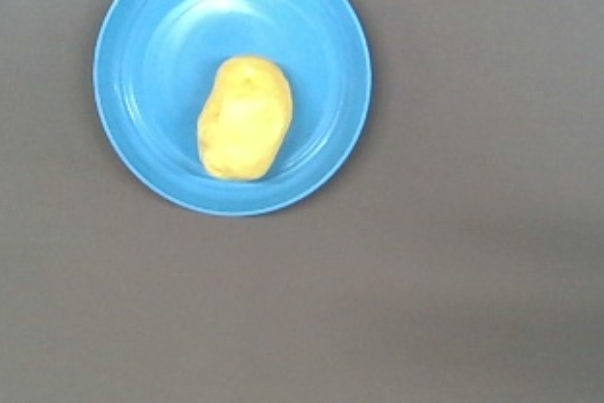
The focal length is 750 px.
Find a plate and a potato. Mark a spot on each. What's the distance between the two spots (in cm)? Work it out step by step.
Plate: at (142, 57), depth ≈ 54.2 cm
Potato: at (246, 117), depth ≈ 51.0 cm
Difference across the image ≈ 9.0 cm
Depth difference = 54.2 - 51.0 = 3.2 cm
Distance = sqrt(difference across the image^2 + depth difference^2) = sqrt(9.0^2 + 3.2^2) = 9.6 cm
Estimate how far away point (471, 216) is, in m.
0.567
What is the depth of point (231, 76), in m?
0.516
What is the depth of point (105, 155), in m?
0.566
